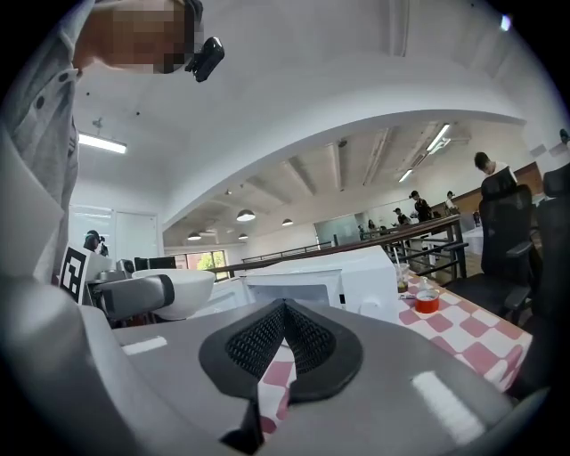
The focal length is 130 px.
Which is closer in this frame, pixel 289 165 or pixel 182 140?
pixel 182 140

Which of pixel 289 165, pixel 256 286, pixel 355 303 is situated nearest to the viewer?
pixel 355 303

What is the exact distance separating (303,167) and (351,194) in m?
2.513

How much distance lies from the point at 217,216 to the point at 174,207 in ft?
11.124

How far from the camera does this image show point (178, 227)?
475.6 cm

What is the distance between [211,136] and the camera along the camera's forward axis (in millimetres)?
1945

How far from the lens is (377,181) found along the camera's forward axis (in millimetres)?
5005

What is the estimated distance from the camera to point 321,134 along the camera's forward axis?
122.4 centimetres

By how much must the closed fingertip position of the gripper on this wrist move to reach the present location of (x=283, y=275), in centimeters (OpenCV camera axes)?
(0.4, 6.6, 23.8)

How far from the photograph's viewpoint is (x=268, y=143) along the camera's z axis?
1446mm

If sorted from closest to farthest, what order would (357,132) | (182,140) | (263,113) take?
(357,132), (263,113), (182,140)

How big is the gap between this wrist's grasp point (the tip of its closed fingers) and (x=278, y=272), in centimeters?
28.6

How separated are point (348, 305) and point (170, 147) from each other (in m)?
3.847

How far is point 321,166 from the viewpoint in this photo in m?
4.535

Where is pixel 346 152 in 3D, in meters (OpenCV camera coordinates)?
(1.942, -2.480, 3.707)

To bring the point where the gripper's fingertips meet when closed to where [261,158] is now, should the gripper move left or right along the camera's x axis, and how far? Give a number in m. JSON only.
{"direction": "left", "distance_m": 0.273}

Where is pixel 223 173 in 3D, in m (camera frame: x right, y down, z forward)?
(-0.879, -0.817, 1.727)

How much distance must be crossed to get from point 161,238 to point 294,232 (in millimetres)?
4716

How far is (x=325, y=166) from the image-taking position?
15.003ft

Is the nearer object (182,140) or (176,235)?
(182,140)

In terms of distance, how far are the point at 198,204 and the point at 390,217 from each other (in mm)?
6503

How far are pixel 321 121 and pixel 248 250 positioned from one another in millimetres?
5935

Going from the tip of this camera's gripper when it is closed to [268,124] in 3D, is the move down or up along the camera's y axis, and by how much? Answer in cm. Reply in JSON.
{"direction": "up", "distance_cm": 142.9}

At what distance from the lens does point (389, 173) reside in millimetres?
4658

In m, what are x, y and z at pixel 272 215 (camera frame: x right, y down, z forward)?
(-0.561, -0.728, 6.244)

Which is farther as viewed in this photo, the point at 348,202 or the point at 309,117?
the point at 348,202

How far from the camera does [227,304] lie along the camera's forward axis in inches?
14.64
